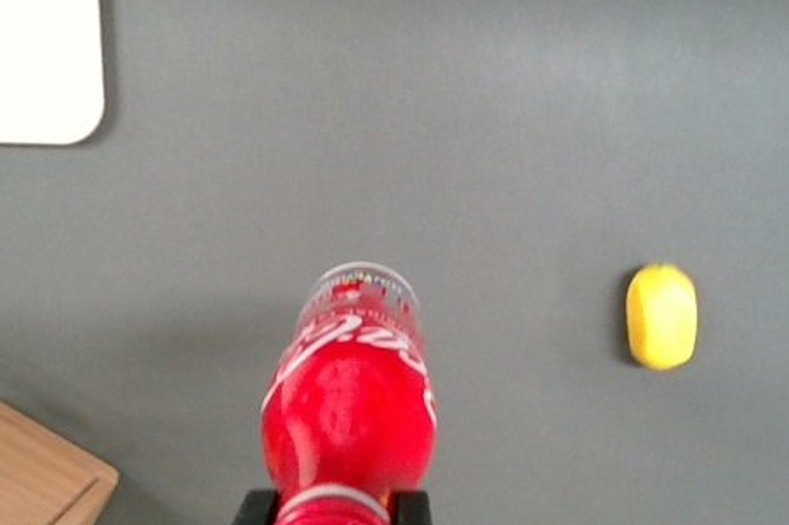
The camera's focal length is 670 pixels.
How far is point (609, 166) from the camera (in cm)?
52.4
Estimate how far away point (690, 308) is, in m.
0.498
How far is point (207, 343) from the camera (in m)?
0.565
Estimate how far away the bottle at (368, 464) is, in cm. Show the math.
Real size ≈ 4.3 cm
Endpoints: (267, 462), (426, 466)
Size in the image = √((426 - 267)² + (466 - 462)²) = 159 px
Distance from the camera = focal length × real size / size in the image = 670 × 4.3 / 159 = 18.1 cm
